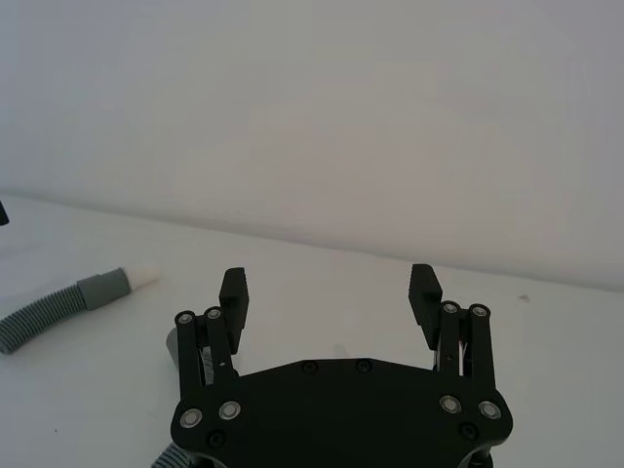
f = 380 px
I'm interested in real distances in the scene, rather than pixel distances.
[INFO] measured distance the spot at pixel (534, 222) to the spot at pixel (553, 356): 148 millimetres
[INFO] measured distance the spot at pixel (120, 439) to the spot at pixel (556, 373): 306 millimetres
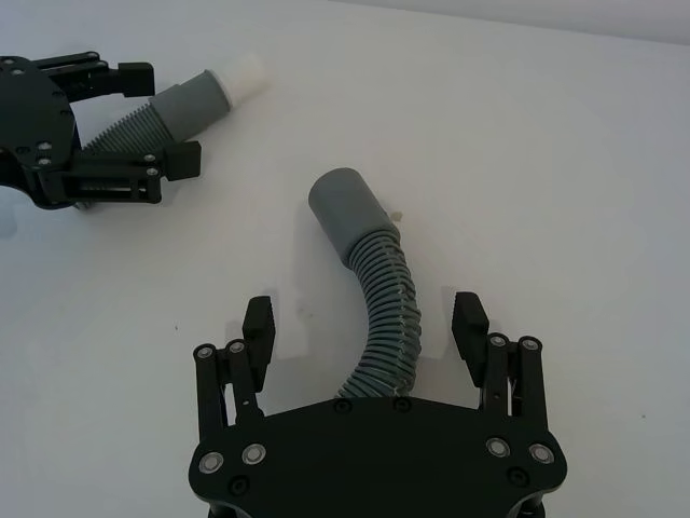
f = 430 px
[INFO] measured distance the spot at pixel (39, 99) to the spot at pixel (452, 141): 183 millimetres
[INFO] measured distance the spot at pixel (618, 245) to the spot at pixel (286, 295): 140 millimetres
